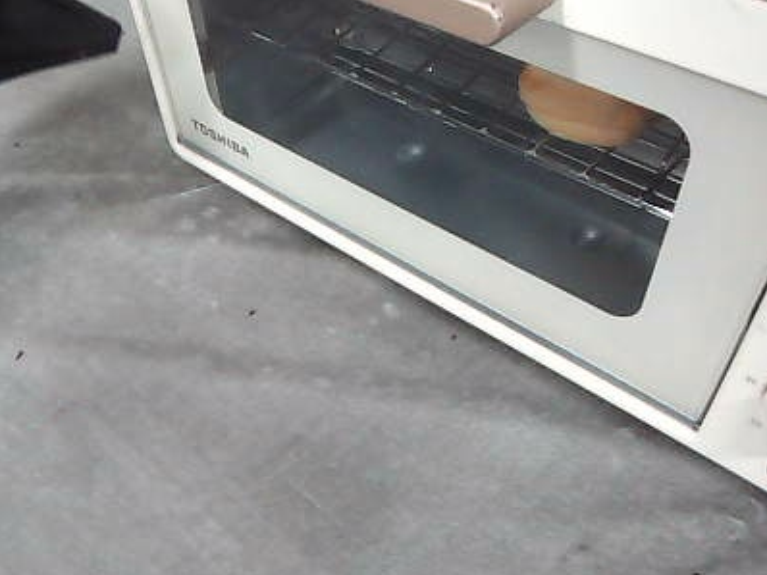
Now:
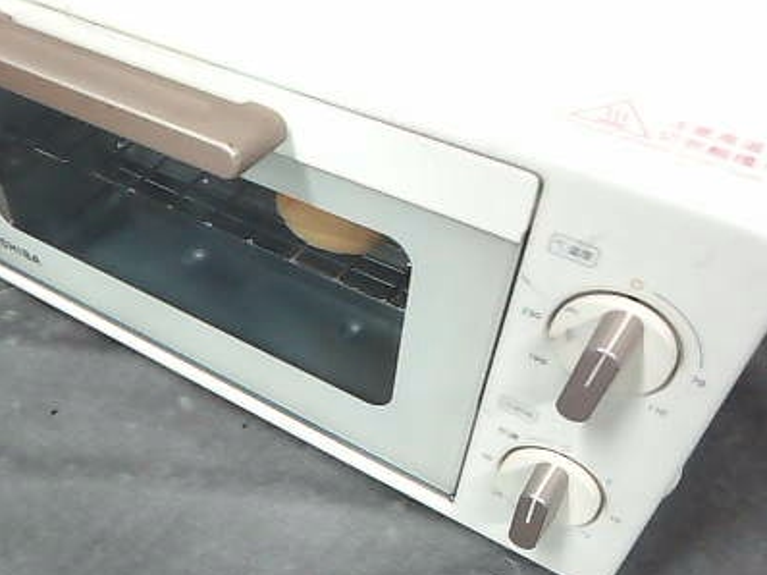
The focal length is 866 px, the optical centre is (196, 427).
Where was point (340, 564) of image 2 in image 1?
[553, 489]
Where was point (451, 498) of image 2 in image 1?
[696, 427]
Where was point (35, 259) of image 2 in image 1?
[244, 151]
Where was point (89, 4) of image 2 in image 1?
out of view
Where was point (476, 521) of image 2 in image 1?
[725, 454]
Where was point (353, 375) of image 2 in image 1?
[593, 283]
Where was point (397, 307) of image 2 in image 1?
[654, 207]
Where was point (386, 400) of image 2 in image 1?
[632, 311]
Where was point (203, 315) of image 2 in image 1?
[422, 213]
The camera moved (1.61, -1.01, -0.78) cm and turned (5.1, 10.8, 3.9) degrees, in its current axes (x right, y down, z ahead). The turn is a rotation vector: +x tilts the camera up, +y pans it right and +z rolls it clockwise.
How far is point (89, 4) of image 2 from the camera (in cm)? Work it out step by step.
In image 1: out of view, so can't triangulate
Estimated depth ≈ 29.6 cm
